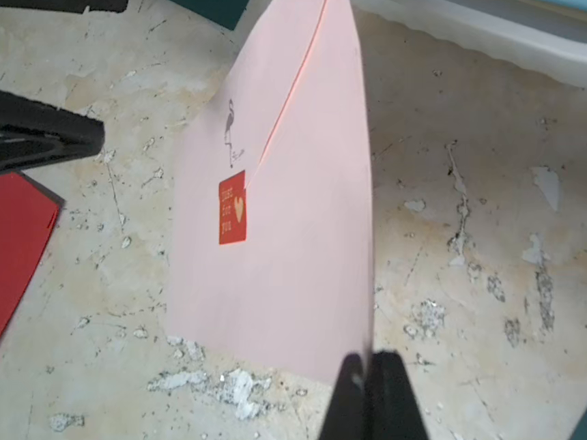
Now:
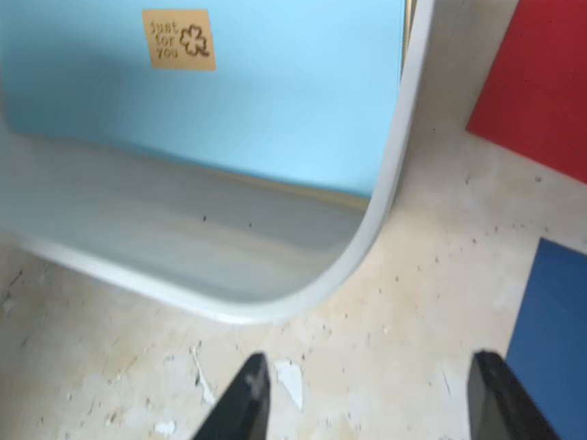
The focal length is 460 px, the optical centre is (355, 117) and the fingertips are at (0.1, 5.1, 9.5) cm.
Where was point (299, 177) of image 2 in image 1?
[584, 2]
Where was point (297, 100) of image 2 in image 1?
out of view
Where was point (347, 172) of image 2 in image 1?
out of view
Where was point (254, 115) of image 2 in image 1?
out of view
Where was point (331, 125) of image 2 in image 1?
out of view
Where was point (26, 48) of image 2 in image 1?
out of view
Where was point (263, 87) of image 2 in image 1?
out of view
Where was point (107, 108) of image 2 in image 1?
out of view
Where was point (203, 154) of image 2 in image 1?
out of view
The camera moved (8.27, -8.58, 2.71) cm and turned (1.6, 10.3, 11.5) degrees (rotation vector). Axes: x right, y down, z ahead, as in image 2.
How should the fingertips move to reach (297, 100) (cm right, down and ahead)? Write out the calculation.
Same point in image 1: out of view, so can't triangulate
Depth by eye: about 19.9 cm
Right of the camera = (x - centre x) * depth / focal length = (297 - 355) * 19.9 / 460 = -2.5 cm
Down from the camera = (y - centre y) * depth / focal length = (100 - 117) * 19.9 / 460 = -0.7 cm
Offset = (right, down, depth) - fingertips = (-2.5, -0.7, 19.9) - (0.1, 5.1, 9.5) = (-2.6, -5.8, 10.4) cm
Is that point where the fingertips would close? no
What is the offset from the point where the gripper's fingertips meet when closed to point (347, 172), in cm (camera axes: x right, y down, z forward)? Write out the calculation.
Same point in image 1: out of view, so can't triangulate
Depth by eye: about 20.0 cm
Right of the camera: about -0.4 cm
Down from the camera: about 2.2 cm
Offset = (right, down, depth) - fingertips = (-0.4, 2.2, 20.0) - (0.1, 5.1, 9.5) = (-0.5, -2.9, 10.5) cm
Is that point where the fingertips would close? no
